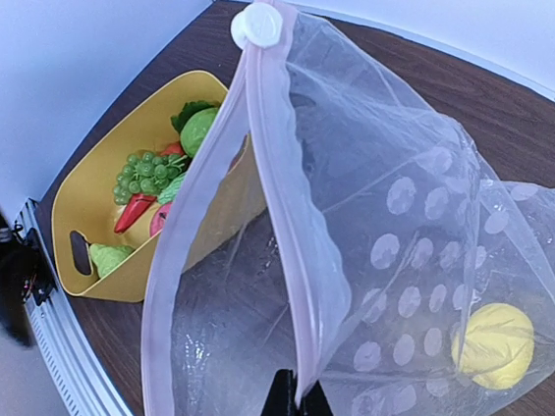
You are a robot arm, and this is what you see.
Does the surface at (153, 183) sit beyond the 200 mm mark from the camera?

yes

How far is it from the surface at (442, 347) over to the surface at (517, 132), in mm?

284 mm

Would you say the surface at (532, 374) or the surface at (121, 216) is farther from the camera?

the surface at (121, 216)

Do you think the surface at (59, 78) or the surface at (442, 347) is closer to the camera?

the surface at (442, 347)

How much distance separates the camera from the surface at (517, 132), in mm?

339 mm

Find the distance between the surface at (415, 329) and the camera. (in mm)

264 mm

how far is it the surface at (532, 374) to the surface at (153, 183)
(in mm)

507 mm

